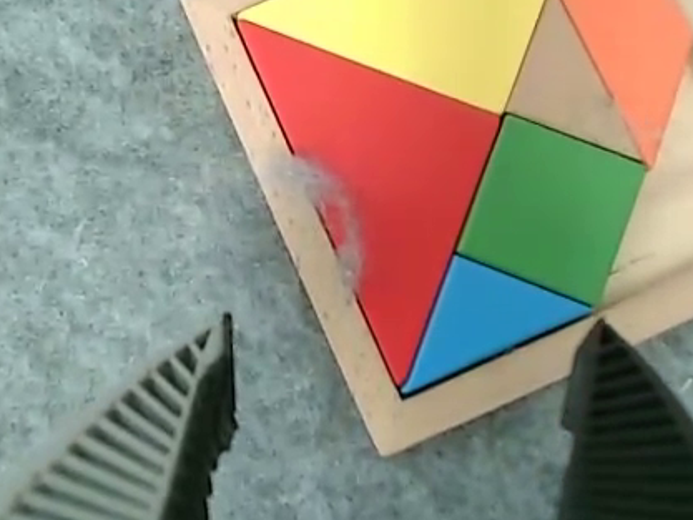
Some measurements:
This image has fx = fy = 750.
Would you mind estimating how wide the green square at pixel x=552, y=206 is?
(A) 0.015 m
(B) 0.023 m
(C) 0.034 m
C
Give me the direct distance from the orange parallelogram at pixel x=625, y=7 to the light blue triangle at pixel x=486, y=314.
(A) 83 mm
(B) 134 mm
A
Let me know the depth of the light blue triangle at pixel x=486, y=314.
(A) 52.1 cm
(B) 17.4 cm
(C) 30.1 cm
B
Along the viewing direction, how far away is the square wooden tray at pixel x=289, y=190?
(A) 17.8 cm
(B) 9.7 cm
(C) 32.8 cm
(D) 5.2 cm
A
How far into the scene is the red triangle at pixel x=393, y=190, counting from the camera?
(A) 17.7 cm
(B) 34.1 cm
A
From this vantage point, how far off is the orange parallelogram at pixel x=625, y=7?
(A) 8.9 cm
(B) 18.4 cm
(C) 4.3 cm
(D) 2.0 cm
B
